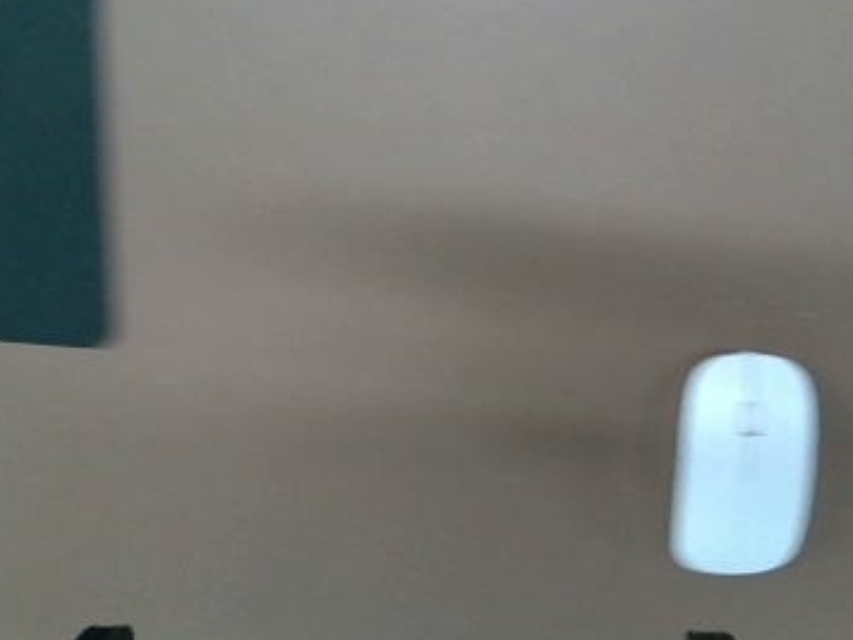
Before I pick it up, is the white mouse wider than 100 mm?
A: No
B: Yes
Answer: A
